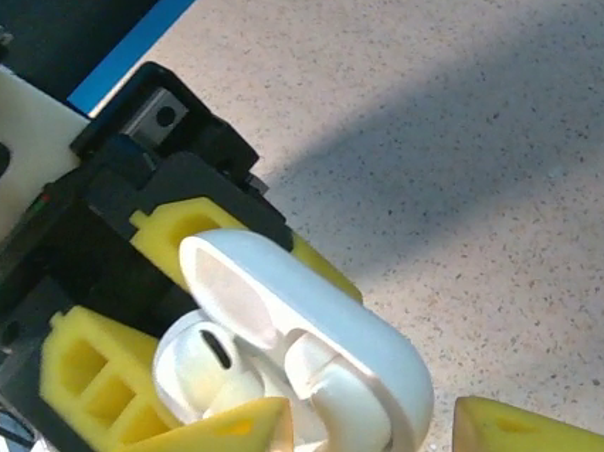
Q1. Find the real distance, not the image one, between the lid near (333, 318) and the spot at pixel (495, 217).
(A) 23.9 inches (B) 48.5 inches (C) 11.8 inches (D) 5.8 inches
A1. C

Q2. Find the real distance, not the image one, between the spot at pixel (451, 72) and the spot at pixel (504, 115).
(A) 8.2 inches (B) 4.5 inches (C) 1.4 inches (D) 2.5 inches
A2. D

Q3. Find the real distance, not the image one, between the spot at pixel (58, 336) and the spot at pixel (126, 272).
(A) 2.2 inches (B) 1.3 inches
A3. B

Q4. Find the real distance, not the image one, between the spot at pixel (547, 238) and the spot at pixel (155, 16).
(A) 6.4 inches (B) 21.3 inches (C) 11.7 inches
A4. B

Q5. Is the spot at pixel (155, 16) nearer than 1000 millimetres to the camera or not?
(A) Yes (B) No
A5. A

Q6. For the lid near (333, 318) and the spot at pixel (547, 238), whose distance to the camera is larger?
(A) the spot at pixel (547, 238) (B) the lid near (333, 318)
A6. A

